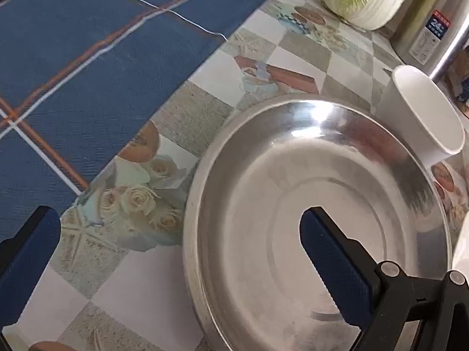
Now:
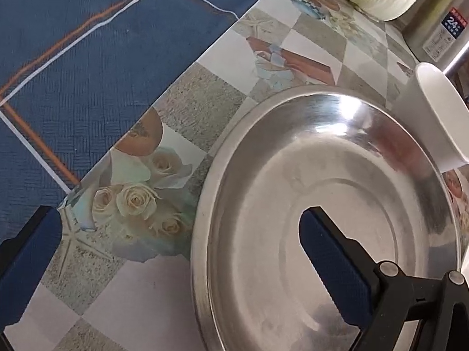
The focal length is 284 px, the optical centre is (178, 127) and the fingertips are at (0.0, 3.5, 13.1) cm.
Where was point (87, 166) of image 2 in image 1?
[94, 172]
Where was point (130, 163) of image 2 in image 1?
[132, 168]
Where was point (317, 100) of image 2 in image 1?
[295, 107]
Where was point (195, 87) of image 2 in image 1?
[187, 103]
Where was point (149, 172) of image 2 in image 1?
[148, 176]
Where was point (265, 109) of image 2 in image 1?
[246, 117]
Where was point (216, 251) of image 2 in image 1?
[206, 242]
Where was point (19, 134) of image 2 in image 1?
[35, 146]
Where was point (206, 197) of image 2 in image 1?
[194, 196]
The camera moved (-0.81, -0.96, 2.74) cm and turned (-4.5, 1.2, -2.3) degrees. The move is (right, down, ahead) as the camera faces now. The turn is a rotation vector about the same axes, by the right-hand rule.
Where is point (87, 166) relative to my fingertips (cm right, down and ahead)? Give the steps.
Match in image 1: (94, 172)
Lens distortion: small
With the camera's turn undone = (94, 172) rotated by (4.5, -1.2, 2.3) degrees = (87, 146)
Disparity in y = 146 - 166 = -20 px
Pixels from centre = 146 - 127 = 19 px
Depth = (focal length × move down - pixels from centre × move ahead) / disparity = (284 × (-0.96) - 19 × 2.74) / (-20) = (-272.64 - 52.06) / (-20) = -324.7 / (-20) = 16.2 cm
Right of the camera ≈ -5.4 cm
Down from the camera ≈ 2.3 cm
Offset = (right, down, depth) - fingertips = (-5.4, 2.3, 16.2) - (0.0, 3.5, 13.1) = (-5.4, -1.2, 3.1) cm
Between the fingers? no
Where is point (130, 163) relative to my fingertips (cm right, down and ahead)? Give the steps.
Match in image 1: (132, 168)
Lens distortion: small
With the camera's turn undone = (132, 168) rotated by (4.5, -1.2, 2.3) degrees = (125, 144)
Disparity in y = 144 - 163 = -19 px
Pixels from centre = 144 - 127 = 17 px
Depth = (focal length × move down - pixels from centre × move ahead) / disparity = (284 × (-0.96) - 17 × 2.74) / (-19) = (-272.64 - 46.58) / (-19) = -319.22 / (-19) = 16.8 cm
Right of the camera = (x - centre x) × depth / focal length = (130 - 178) × 16.8 / 284 = -2.8 cm
Down from the camera = (y - centre y) × depth / focal length = (163 - 127) × 16.8 / 284 = 2.1 cm
Offset = (right, down, depth) - fingertips = (-2.8, 2.1, 16.8) - (0.0, 3.5, 13.1) = (-2.8, -1.4, 3.7) cm
Between the fingers? no
